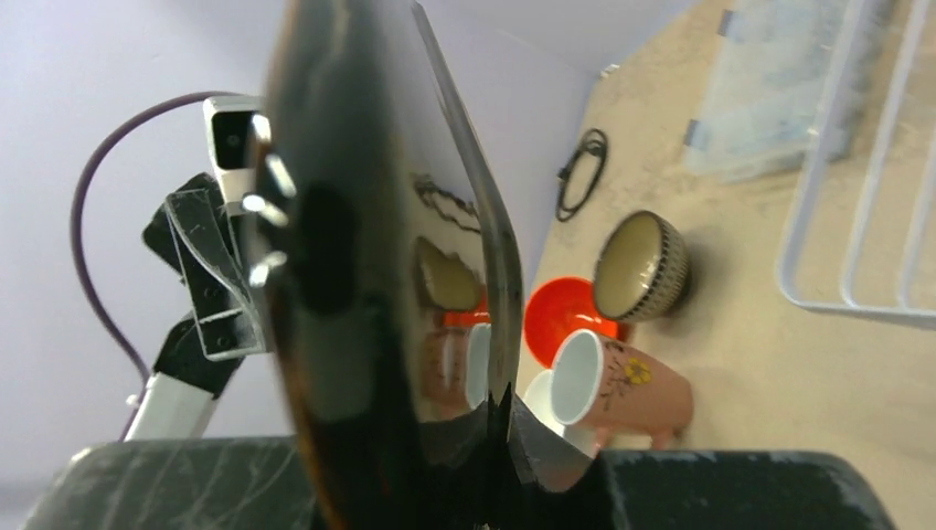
Does a 10 centimeters opening suffice to grasp the salmon-pink mug at (618, 391) across its width? Yes or no?
Yes.

How long is the salmon-pink mug at (618, 391) at its longest point, in centimeters?
12.0 centimeters.

What's the camera's distance to the dish rack at (862, 195), in centimeters?
32.0 centimeters.

So how far away from us is the salmon-pink mug at (618, 391) in this picture, in centimeters?
36.7 centimeters.

distance from camera to the brown bowl at (641, 267), in centimeters?
43.9 centimeters.

